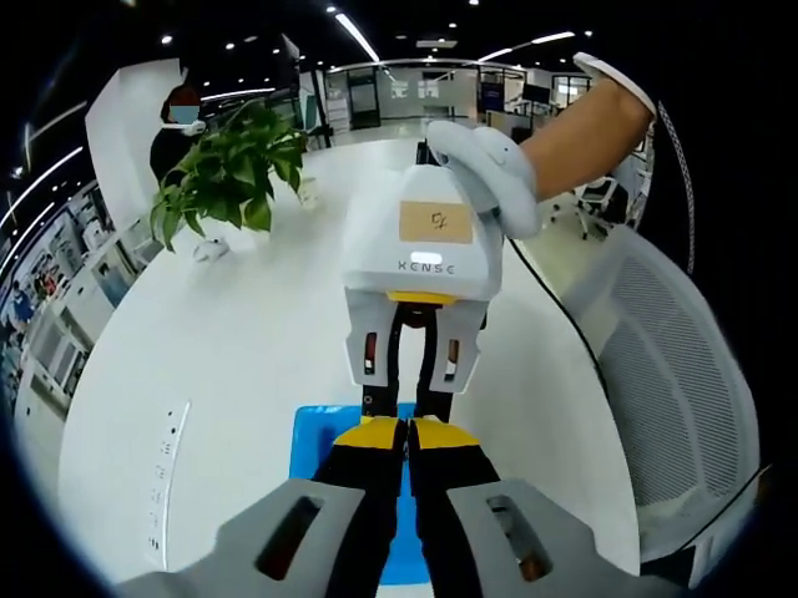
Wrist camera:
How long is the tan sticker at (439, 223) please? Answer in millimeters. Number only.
25
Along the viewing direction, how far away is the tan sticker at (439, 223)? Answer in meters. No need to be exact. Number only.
0.09
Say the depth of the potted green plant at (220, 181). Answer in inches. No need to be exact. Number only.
15
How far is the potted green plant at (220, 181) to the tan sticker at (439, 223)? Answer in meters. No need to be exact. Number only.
0.50
